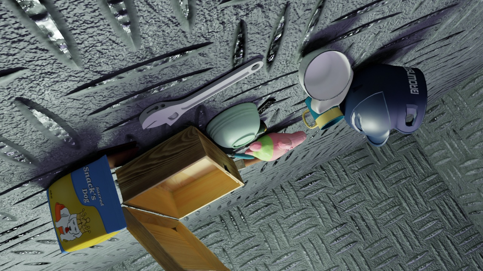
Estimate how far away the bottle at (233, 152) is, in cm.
102.4
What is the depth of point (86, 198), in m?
0.690
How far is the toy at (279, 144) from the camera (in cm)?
126.0
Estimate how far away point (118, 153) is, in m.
0.783
